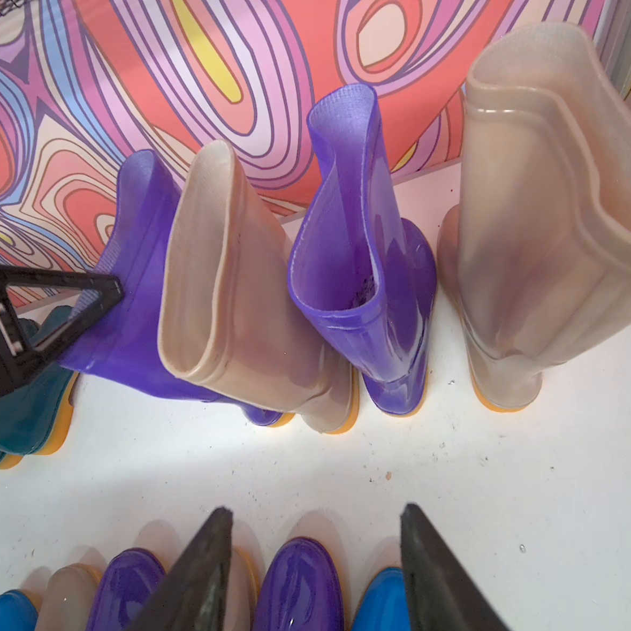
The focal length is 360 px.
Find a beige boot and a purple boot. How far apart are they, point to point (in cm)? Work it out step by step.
Beige boot: at (579, 228), depth ≈ 15.8 cm
Purple boot: at (112, 353), depth ≈ 23.6 cm
Difference across the image ≈ 25.6 cm
Depth difference = 23.6 - 15.8 = 7.8 cm
Distance = √(difference across the image² + depth difference²) = √(25.6² + 7.8²) = 26.8 cm
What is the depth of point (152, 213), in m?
0.262
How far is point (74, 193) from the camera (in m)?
0.570
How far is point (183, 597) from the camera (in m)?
0.064
